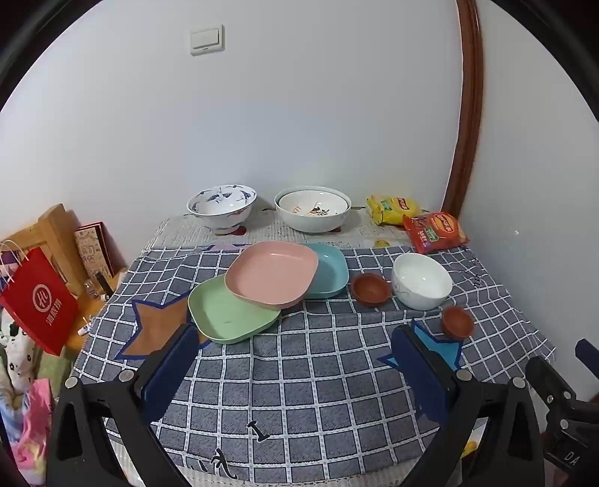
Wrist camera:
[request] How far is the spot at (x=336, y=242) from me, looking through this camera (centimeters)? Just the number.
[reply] 53.0
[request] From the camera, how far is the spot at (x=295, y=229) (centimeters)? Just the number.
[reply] 54.9
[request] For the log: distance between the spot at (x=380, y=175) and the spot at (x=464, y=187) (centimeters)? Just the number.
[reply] 33.4
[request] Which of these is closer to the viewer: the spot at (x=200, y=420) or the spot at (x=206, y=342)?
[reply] spot at (x=200, y=420)
